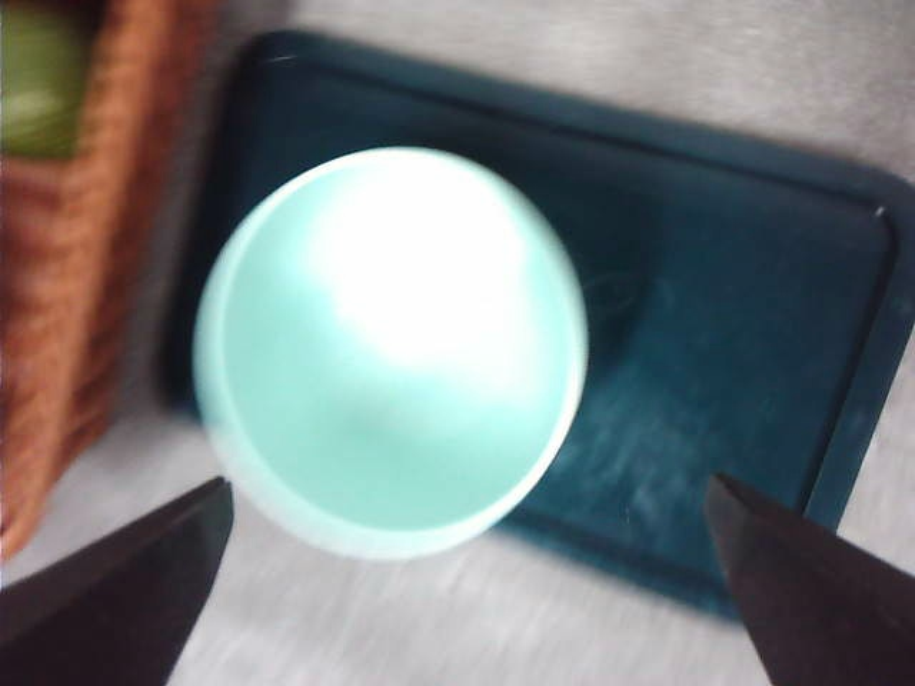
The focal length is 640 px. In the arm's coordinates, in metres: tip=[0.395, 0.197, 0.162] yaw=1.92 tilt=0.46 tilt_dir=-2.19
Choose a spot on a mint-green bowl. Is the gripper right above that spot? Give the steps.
Mint-green bowl: pixel (392, 336)
Going straight down, the gripper lands at: (537, 438)
Gap right in the picture ≈ -0.062 m
Gap up in the picture ≈ 0.031 m
Picture right, in the arm's axes = (cos(yaw), sin(yaw)) = (cos(1.92), sin(1.92)) = (-0.342, 0.940)
Picture up, in the arm's axes = (-sin(yaw), cos(yaw)) = (-0.940, -0.342)
Move = gap right × picture right + gap up × picture up = -0.062 × (-0.342, 0.940) + 0.031 × (-0.940, -0.342) = (-0.008, -0.069) m
Target = tip + move = (0.395, 0.197) + (-0.008, -0.069) = (0.387, 0.128) m
Distance to move = √((-0.008)² + (-0.069)²) = 0.069 m
Lined up (within 0.02 m)? 0.069 ≥ 0.02, so no
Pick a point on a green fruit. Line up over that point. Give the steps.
Green fruit: pixel (46, 39)
Going straight down, the gripper lands at: (537, 438)
Gap right in the picture ≈ -0.169 m
Gap up in the picture ≈ 0.132 m
Picture right, in the arm's axes = (cos(yaw), sin(yaw)) = (cos(1.92), sin(1.92)) = (-0.342, 0.940)
Picture up, in the arm's axes = (-sin(yaw), cos(yaw)) = (-0.940, -0.342)
Move = gap right × picture right + gap up × picture up = -0.169 × (-0.342, 0.940) + 0.132 × (-0.940, -0.342) = (-0.066, -0.204) m
Target = tip + move = (0.395, 0.197) + (-0.066, -0.204) = (0.329, -0.007) m
Distance to move = √((-0.066)² + (-0.204)²) = 0.214 m
Already lined up (within 0.02 m)? 0.214 ≥ 0.02, so no
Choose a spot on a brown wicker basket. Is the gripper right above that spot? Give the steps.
Brown wicker basket: pixel (72, 242)
Going straight down, the gripper lands at: (537, 438)
Gap right in the picture ≈ -0.152 m
Gap up in the picture ≈ 0.061 m
Picture right, in the arm's axes = (cos(yaw), sin(yaw)) = (cos(1.92), sin(1.92)) = (-0.342, 0.940)
Picture up, in the arm's axes = (-sin(yaw), cos(yaw)) = (-0.940, -0.342)
Move = gap right × picture right + gap up × picture up = -0.152 × (-0.342, 0.940) + 0.061 × (-0.940, -0.342) = (-0.005, -0.164) m
Target = tip + move = (0.395, 0.197) + (-0.005, -0.164) = (0.390, 0.033) m
Distance to move = √((-0.005)² + (-0.164)²) = 0.164 m
Lined up (within 0.02 m)? 0.164 ≥ 0.02, so no
